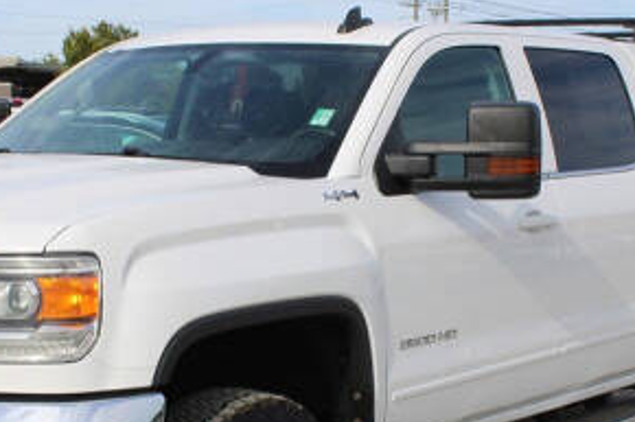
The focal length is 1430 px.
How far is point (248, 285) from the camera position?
13.5 ft

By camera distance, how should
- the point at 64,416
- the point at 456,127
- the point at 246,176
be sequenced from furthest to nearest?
the point at 456,127
the point at 246,176
the point at 64,416

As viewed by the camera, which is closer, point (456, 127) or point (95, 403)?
point (95, 403)

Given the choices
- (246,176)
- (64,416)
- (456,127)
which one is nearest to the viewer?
(64,416)

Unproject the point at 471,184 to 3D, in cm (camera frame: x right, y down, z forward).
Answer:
(50, -8, 469)

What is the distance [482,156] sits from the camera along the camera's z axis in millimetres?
4534

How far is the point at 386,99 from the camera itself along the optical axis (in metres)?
4.89

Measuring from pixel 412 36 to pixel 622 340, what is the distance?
5.57ft

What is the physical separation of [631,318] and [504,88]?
121cm

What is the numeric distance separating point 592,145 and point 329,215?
189 centimetres

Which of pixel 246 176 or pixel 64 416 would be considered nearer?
pixel 64 416

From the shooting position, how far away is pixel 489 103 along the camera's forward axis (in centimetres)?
449

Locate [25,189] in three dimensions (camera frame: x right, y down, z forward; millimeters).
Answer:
(-831, -63, 4070)

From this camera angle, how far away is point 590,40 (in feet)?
20.9

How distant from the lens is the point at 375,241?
4638 millimetres

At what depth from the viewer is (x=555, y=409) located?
5881mm

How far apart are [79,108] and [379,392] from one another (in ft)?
5.72

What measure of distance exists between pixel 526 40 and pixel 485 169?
4.14 feet

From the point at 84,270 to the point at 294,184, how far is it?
0.95 metres

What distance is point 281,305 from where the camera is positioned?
420 cm

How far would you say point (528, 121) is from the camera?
4.48 meters

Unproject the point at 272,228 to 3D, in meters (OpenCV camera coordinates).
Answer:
(-0.13, 0.05, 4.28)

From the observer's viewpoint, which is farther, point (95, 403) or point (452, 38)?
point (452, 38)
